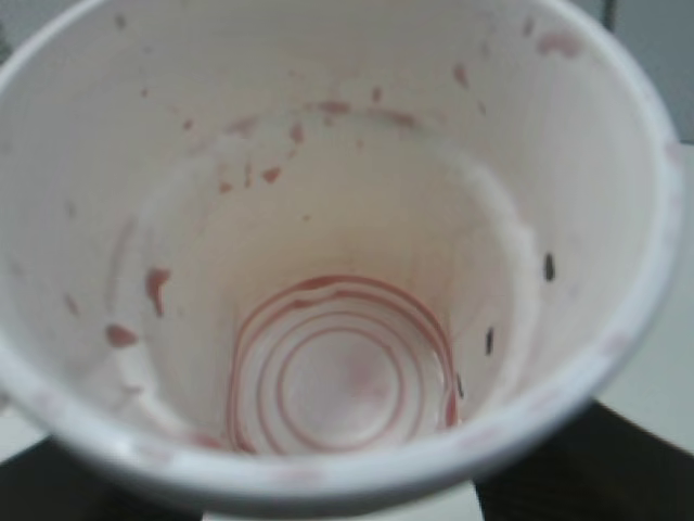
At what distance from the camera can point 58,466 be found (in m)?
0.07

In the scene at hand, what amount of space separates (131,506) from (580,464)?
0.05m

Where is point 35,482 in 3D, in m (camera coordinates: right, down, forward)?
(-0.036, 0.027, 0.061)

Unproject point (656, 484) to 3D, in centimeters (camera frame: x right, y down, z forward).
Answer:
(3.4, 2.7, 5.9)

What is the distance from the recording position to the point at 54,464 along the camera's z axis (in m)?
0.07

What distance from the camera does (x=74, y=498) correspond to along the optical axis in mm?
57

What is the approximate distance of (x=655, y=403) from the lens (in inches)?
7.84

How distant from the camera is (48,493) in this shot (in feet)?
0.19

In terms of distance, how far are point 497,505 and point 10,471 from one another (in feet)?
0.23

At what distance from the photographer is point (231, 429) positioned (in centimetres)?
10.3

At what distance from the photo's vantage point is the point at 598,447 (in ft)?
0.23

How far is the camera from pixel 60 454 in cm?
6.7

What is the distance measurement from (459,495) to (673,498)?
0.14 meters

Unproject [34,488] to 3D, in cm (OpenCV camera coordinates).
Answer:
(-3.5, 2.8, 5.9)

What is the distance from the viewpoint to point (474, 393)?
0.326ft

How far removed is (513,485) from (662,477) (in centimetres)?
2.4
